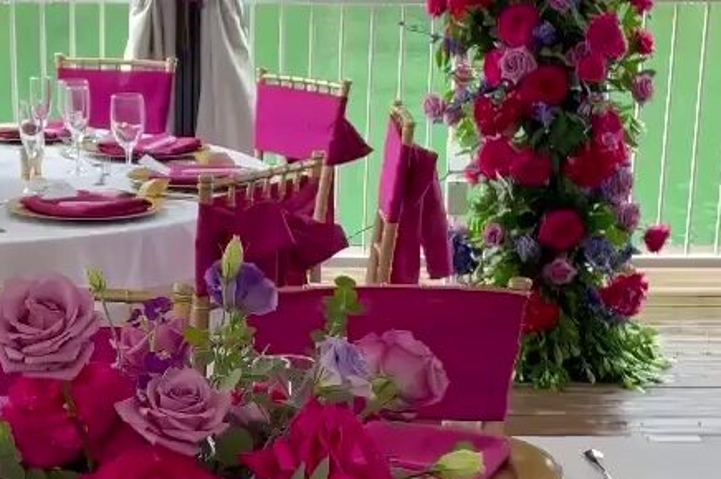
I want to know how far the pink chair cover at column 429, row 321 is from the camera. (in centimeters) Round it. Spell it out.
Three hundred twenty-one centimetres.
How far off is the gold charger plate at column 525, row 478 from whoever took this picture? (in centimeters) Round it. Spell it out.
Two hundred eighty-two centimetres.
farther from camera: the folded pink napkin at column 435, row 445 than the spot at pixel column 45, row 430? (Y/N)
Y.
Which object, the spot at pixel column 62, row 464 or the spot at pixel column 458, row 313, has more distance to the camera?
The spot at pixel column 458, row 313.
